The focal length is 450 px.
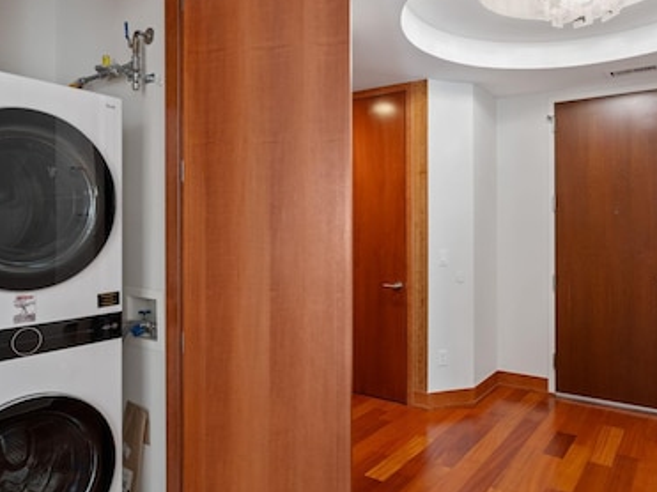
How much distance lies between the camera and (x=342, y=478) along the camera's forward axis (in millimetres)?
1370

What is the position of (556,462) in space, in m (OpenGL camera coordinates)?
(1.27, -1.19, -2.51)

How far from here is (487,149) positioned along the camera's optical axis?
3529 mm

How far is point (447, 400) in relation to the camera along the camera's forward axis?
10.9 feet

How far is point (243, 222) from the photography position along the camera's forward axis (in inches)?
55.0

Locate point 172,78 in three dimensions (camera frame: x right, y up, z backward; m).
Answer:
(-0.51, 0.55, -1.49)

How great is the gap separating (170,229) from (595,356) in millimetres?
3181

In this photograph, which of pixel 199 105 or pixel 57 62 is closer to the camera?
pixel 199 105

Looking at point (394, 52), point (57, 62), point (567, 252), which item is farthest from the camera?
point (567, 252)

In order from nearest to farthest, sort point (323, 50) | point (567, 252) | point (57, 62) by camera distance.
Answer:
point (323, 50) < point (57, 62) < point (567, 252)

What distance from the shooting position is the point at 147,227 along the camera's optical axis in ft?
5.89

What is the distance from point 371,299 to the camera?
3523 mm

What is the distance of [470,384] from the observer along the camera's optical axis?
3368 millimetres

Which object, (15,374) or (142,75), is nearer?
(15,374)

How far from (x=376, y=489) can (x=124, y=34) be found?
2.38m

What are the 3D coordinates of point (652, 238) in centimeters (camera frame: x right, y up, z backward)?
(228, 6, -306)

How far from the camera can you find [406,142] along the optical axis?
10.8 feet

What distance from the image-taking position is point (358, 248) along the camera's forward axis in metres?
3.56

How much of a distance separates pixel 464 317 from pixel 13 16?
3.16m

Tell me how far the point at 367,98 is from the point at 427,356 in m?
2.02

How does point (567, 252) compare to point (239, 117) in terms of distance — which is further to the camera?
point (567, 252)

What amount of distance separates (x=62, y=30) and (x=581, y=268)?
3566 millimetres

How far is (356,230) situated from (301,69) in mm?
2346
